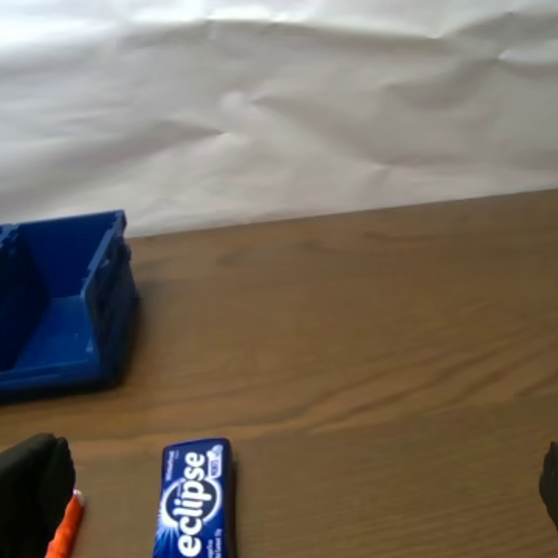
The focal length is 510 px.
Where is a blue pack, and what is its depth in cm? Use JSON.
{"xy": [196, 529], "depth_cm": 24.8}
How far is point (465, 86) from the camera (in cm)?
56.9
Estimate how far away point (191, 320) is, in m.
0.45
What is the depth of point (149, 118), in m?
0.54
